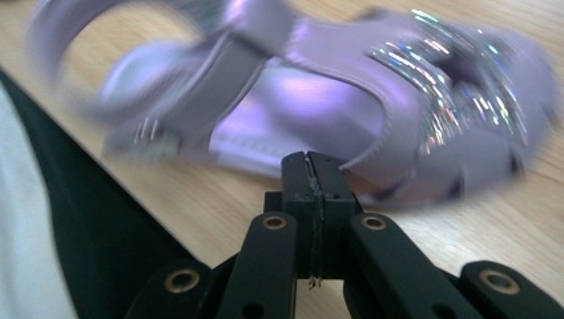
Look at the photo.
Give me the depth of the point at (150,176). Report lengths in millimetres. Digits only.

131

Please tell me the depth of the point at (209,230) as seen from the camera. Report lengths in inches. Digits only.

4.8

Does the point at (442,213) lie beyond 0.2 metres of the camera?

nope

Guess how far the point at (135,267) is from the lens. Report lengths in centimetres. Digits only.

18.0

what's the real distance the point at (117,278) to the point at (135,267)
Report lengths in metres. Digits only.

0.013

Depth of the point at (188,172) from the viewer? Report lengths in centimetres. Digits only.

13.1

